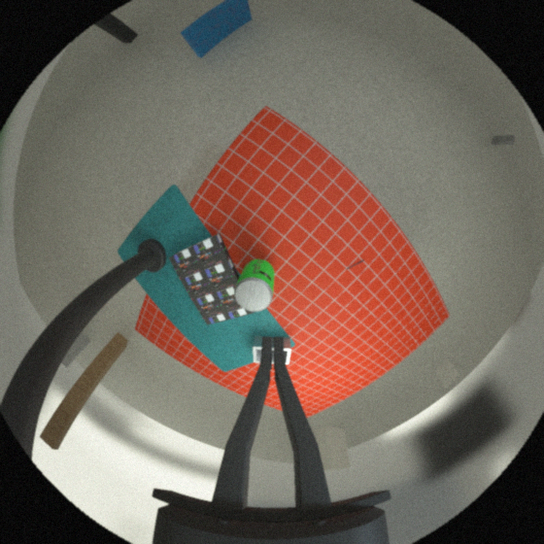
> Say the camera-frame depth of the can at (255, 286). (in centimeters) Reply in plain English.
The depth is 34.1 cm.
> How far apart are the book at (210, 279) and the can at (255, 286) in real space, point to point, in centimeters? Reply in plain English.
roughly 15.2 cm
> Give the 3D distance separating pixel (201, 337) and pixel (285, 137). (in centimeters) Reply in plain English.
Looks like 58.9 cm.
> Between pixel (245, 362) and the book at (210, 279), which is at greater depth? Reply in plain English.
Pixel (245, 362) is deeper.
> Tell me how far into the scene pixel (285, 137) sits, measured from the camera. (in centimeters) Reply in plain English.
Close to 32.8 cm.
